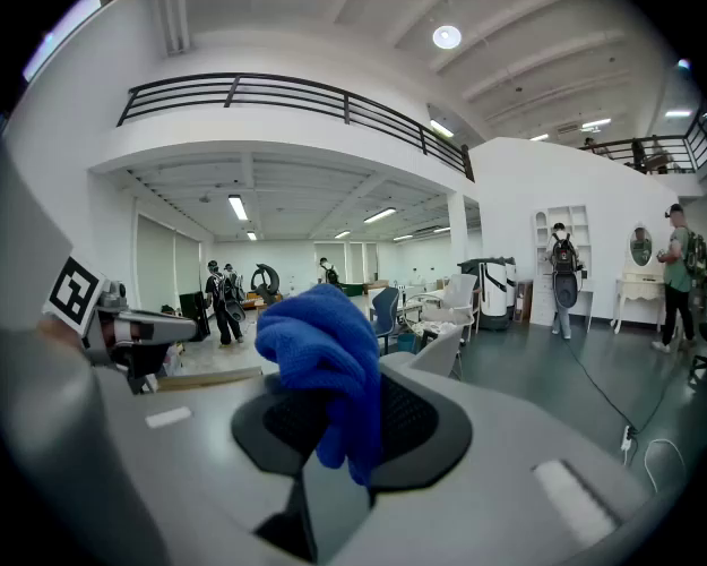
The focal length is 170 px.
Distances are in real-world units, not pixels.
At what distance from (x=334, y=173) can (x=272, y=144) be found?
1.291m

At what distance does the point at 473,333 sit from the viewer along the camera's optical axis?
2.076m

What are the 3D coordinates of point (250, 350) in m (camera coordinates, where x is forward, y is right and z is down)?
(2.582, -1.766, 1.156)

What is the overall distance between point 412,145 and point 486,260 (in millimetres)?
2228

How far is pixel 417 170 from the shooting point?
2.143 meters

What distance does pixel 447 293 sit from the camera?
197.3cm

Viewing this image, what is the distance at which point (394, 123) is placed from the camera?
2134mm

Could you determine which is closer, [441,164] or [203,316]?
[441,164]

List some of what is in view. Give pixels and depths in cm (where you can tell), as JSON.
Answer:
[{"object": "cloth", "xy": [325, 362]}, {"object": "chair", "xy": [443, 350], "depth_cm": 58.1}]

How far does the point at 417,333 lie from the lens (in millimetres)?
1239

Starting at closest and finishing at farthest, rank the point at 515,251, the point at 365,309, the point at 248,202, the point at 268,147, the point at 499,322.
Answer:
the point at 268,147 < the point at 499,322 < the point at 515,251 < the point at 248,202 < the point at 365,309

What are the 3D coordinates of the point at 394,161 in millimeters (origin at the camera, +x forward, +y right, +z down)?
(1941, 533, -1610)

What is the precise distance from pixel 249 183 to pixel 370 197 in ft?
7.812

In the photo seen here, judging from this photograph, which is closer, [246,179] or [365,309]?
[246,179]

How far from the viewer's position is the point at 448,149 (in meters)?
2.752

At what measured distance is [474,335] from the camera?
2010mm

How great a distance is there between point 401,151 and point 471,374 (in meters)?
2.840

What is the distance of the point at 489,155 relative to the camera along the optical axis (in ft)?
8.196
